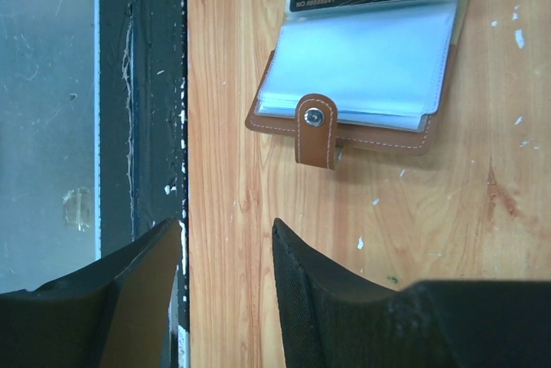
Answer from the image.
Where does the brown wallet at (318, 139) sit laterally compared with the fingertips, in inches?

1.9 to the right

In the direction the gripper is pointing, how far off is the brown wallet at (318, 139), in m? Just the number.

0.041

